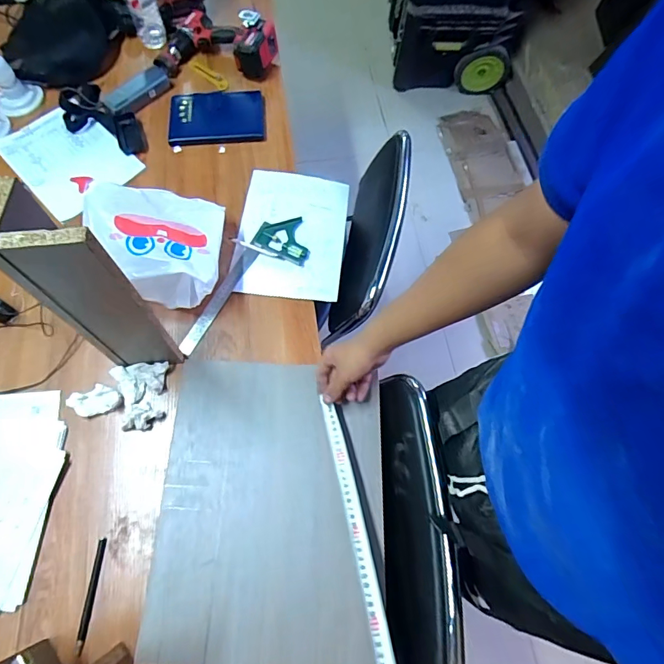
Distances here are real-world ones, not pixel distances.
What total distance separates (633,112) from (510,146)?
176.0cm

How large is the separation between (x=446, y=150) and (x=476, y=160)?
5.28 inches

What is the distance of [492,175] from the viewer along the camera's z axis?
1.740 metres

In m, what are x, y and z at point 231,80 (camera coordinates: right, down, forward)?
(-0.239, -0.597, 0.965)

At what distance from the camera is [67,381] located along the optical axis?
722 mm

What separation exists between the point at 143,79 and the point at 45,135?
24.9cm

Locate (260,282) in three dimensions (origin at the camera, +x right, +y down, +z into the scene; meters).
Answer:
(-0.136, -0.097, 0.802)

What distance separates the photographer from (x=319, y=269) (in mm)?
816

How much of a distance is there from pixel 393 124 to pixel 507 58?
1.858 feet

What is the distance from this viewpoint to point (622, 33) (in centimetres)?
175.5

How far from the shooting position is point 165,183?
87.2 cm

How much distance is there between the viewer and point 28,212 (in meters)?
0.412

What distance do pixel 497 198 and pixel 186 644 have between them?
168.7 centimetres

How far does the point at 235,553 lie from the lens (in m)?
0.648

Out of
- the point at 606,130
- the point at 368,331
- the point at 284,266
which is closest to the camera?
the point at 606,130

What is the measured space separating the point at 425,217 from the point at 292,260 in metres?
1.071

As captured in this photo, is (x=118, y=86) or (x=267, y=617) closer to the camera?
(x=267, y=617)

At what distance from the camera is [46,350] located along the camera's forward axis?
28.74 inches

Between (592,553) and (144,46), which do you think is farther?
(144,46)

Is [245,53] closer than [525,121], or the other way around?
[245,53]

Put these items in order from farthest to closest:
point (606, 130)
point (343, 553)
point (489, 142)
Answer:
point (489, 142) > point (343, 553) > point (606, 130)

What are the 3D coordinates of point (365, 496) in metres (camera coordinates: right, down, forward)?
(0.045, 0.232, 0.659)

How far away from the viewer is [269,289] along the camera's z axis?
0.800 meters
